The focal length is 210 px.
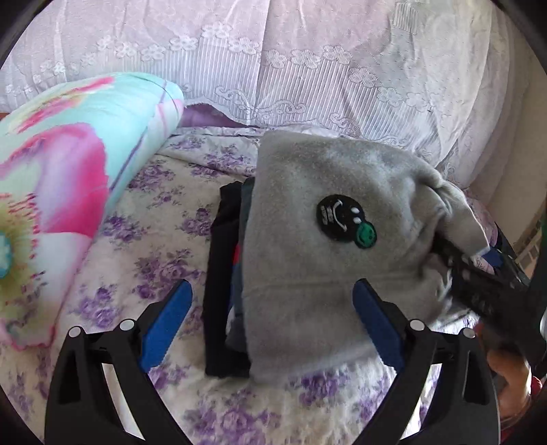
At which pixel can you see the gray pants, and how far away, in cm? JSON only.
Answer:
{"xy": [307, 274], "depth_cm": 12.0}

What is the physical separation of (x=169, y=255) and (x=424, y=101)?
513 millimetres

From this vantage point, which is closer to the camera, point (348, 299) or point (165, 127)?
point (348, 299)

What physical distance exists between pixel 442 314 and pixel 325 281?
94 millimetres

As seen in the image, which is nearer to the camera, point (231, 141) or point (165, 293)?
point (165, 293)

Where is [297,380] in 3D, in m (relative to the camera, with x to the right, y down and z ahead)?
(0.025, 0.149, 0.160)

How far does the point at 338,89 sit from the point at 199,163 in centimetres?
27.9

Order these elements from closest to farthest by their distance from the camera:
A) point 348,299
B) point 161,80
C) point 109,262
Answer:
point 348,299 → point 109,262 → point 161,80

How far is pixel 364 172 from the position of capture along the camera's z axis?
0.481 ft

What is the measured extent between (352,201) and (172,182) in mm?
247

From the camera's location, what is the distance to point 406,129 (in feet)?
1.095

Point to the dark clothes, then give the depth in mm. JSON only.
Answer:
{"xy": [223, 274], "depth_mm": 196}

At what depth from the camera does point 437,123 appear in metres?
0.308

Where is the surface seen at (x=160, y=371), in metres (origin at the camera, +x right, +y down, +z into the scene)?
(-0.095, 0.126, 0.128)

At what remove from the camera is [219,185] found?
29.9 cm

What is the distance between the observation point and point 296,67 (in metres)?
0.295

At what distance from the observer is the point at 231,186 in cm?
27.7

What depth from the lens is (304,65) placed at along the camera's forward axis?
0.290 metres

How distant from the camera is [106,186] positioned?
165 millimetres

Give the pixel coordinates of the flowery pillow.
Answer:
[68, 178]
